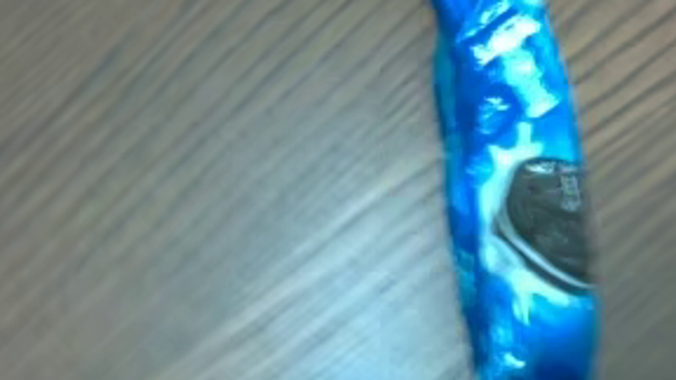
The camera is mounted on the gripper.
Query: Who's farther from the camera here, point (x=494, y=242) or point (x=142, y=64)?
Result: point (x=142, y=64)
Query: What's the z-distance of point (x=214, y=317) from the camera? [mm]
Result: 296 mm
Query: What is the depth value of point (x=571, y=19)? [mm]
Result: 301 mm
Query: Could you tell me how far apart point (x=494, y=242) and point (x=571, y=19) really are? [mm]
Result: 110 mm
